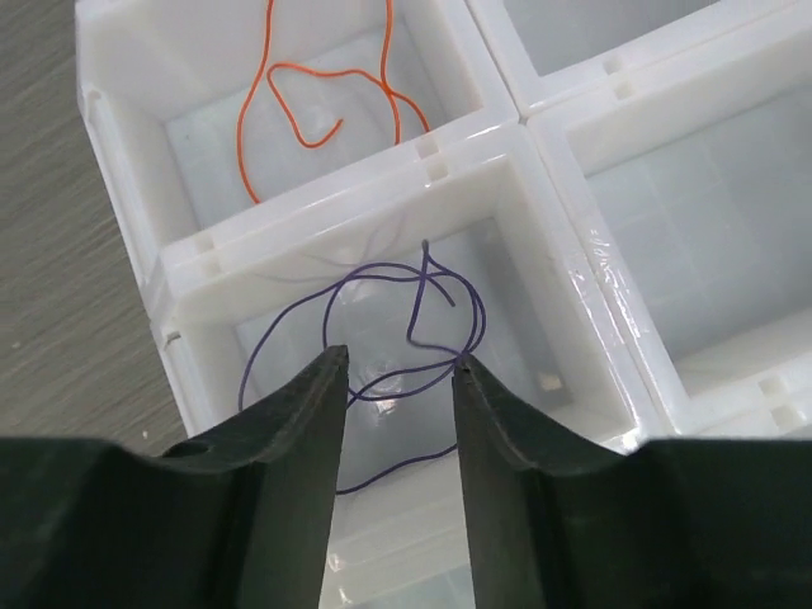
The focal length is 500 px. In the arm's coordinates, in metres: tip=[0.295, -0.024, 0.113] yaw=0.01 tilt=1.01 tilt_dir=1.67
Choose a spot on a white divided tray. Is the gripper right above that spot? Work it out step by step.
White divided tray: pixel (556, 50)
Spot straight below the gripper: (429, 365)
Error right in the image ≈ 0.066 m
Error up in the image ≈ 0.161 m
Image right, in the arm's axes = (cos(yaw), sin(yaw)) = (cos(0.01), sin(0.01)) = (1.000, 0.010)
Image up, in the arm's axes = (-sin(yaw), cos(yaw)) = (-0.010, 1.000)
Move = error right × image right + error up × image up = 0.066 × (1.000, 0.010) + 0.161 × (-0.010, 1.000) = (0.064, 0.162) m
Goal = tip + move = (0.295, -0.024) + (0.064, 0.162) = (0.359, 0.138) m
Distance to move = √(0.064² + 0.162²) = 0.174 m
Lined up (within 0.02 m)? 0.174 ≥ 0.02, so no
